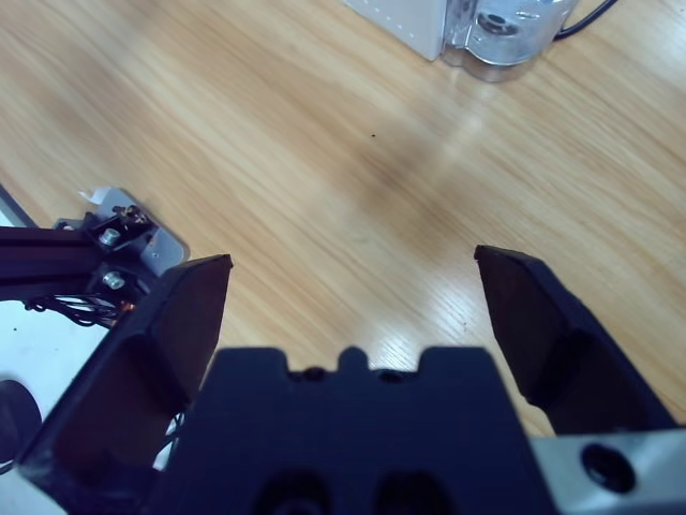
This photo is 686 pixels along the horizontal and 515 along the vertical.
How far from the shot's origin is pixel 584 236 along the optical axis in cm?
25.2

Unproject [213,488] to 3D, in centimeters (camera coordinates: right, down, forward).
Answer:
(-1.7, 2.7, 4.0)

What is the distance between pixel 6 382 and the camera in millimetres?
380

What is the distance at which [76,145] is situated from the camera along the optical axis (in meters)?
0.341

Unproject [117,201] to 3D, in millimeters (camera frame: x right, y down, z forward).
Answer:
(-239, -72, 322)

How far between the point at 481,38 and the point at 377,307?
21.5 centimetres

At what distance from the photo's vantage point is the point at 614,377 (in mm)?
63

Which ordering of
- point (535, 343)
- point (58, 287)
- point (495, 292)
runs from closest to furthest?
point (535, 343), point (495, 292), point (58, 287)

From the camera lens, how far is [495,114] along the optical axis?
0.260m

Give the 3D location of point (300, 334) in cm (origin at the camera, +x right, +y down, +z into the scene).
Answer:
(-4.9, 5.9, 30.3)

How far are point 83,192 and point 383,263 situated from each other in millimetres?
330

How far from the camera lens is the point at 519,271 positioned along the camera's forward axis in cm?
9.2

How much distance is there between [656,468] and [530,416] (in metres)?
0.253

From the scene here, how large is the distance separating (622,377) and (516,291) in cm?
3.6

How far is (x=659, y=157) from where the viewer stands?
0.238m

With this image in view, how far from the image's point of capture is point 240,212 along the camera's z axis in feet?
1.011

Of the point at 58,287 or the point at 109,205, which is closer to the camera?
the point at 58,287

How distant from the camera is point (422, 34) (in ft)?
0.782

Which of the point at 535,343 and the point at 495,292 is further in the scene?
the point at 495,292

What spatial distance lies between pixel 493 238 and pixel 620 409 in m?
0.222

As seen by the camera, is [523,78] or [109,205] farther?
[109,205]

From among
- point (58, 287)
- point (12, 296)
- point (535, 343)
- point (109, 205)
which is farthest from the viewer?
point (109, 205)

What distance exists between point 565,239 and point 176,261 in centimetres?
35.0
